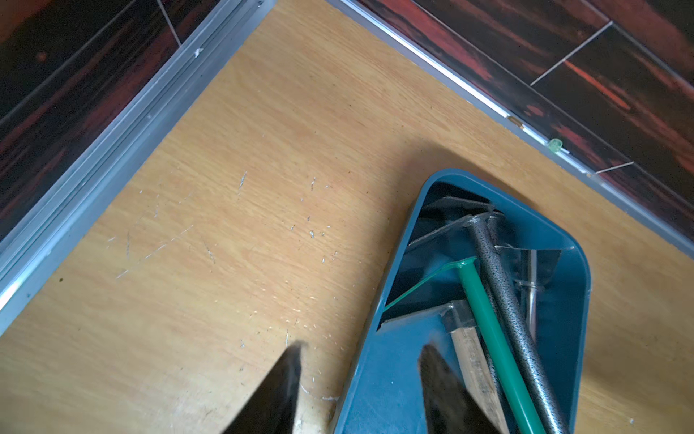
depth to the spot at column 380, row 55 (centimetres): 38.9
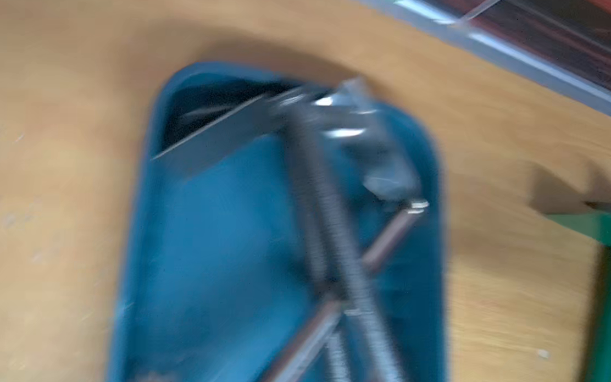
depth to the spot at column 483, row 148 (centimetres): 48.1
